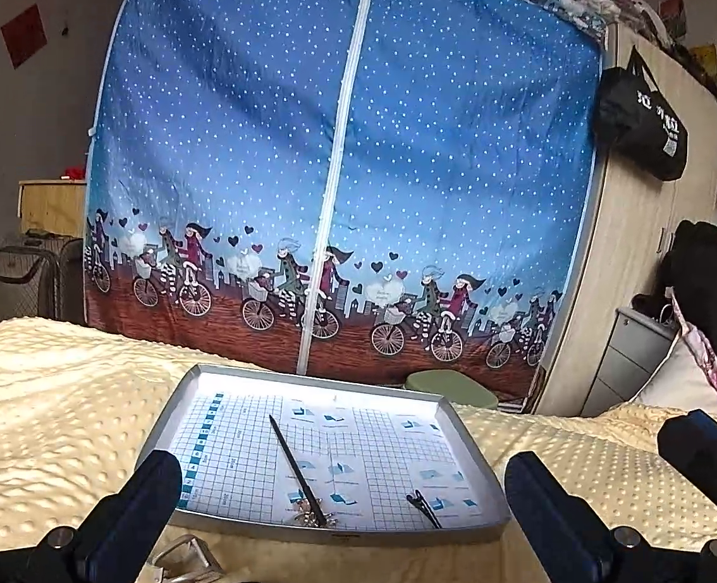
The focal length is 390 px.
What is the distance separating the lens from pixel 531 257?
3.494ft

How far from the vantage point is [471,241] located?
1.031 metres

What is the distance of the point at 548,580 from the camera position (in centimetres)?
26.5

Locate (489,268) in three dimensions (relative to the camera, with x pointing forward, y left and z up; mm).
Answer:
(1050, -364, 71)

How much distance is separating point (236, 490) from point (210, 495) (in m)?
0.027

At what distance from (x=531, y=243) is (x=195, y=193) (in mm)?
951

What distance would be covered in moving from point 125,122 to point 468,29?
102.2 centimetres

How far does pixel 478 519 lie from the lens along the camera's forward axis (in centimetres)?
34.2

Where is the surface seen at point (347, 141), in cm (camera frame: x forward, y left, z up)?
(96.7, 2.6, 39.2)

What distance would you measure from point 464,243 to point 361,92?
1.603ft

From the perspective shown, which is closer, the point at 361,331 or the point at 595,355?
the point at 361,331

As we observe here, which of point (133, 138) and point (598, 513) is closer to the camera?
point (598, 513)

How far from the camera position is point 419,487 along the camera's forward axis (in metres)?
0.380

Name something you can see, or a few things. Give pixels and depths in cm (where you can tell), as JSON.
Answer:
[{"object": "tray", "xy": [330, 533], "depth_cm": 27.1}, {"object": "long dark hairpin", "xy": [293, 470], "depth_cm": 36.6}, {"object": "small dark hair clip", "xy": [425, 507], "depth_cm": 34.6}, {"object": "bed", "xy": [2, 440]}, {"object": "clear comb clip", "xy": [184, 563]}]

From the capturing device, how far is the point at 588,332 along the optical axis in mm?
1213

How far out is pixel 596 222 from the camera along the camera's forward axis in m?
1.125

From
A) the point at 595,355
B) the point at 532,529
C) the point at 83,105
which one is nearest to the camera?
the point at 532,529

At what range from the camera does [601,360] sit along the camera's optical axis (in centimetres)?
123.0
